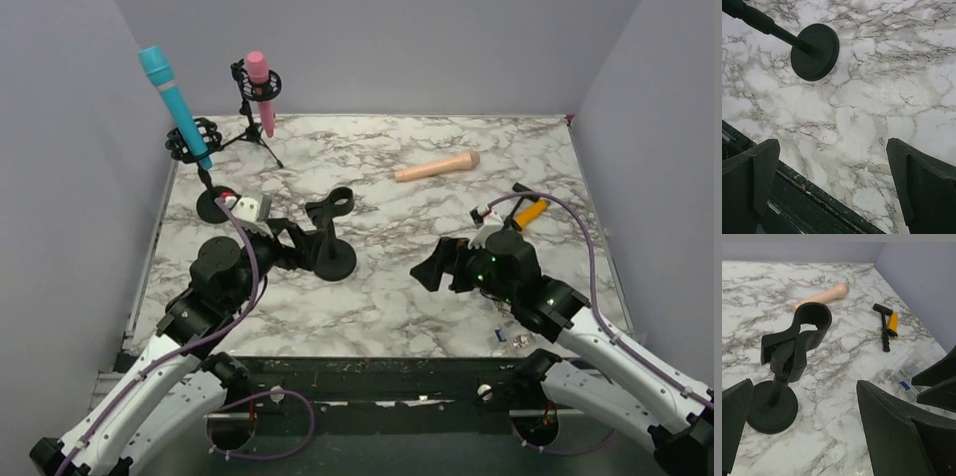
Is the black stand near x=787, y=356 positioned to the left or right of the gripper in this frame?
Answer: left
Give the along-axis distance from the fingertip plane to the black stand near x=787, y=356.
Answer: 45 millimetres
